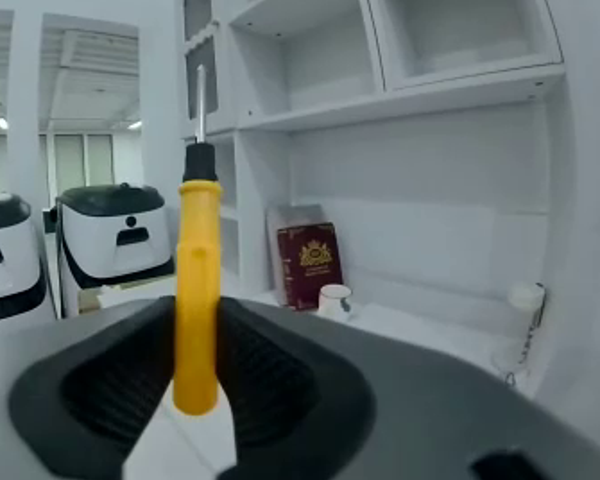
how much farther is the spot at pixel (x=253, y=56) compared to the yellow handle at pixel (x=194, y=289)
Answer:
Around 24.5 in.
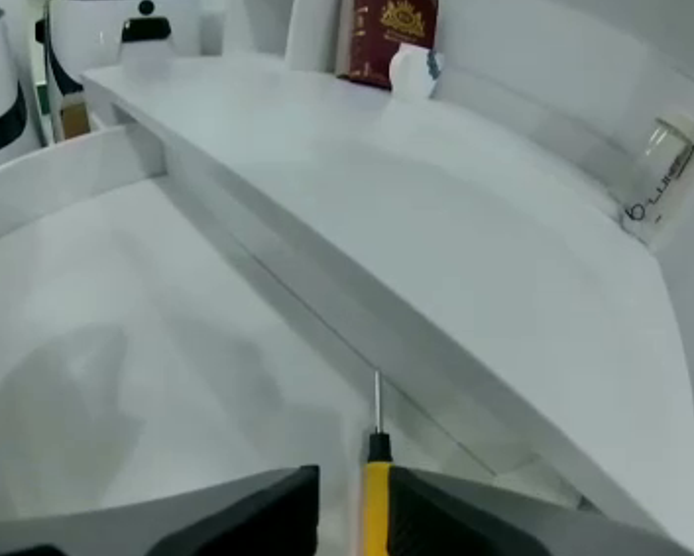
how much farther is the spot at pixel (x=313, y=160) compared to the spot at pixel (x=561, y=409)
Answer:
Around 4.2 in.
